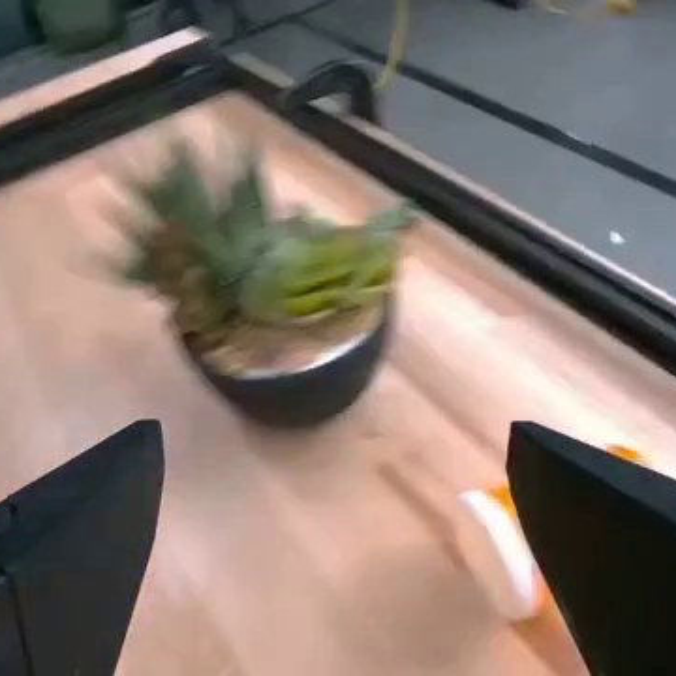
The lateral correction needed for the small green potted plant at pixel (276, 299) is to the left.
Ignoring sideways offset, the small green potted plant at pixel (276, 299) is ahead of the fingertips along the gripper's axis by 6 inches.
